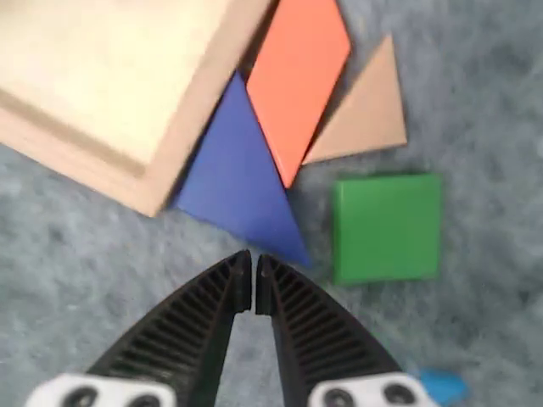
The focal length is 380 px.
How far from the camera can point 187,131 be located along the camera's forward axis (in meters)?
0.123

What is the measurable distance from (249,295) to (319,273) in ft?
0.106

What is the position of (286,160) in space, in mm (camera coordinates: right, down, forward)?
(6, -13, 125)

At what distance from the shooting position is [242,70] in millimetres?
123

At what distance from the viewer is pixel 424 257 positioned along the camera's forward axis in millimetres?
131

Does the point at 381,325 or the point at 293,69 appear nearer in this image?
the point at 293,69

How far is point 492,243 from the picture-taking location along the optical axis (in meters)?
0.138

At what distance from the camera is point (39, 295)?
0.137 m

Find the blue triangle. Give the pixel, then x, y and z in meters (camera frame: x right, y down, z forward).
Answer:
[233, 182], at (-0.011, -0.005, 0.124)

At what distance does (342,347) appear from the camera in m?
0.086

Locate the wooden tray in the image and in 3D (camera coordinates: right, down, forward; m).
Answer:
(109,144), at (-0.051, -0.018, 0.125)

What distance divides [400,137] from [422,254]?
4.0cm

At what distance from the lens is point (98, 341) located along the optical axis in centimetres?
14.0

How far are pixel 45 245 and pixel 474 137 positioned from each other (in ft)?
0.500

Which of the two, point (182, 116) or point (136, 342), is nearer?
point (136, 342)

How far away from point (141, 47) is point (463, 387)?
6.38 inches

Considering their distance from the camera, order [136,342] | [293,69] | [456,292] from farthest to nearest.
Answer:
[456,292], [293,69], [136,342]

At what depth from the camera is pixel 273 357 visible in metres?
0.142

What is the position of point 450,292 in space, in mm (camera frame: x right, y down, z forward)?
(67, 34, 141)
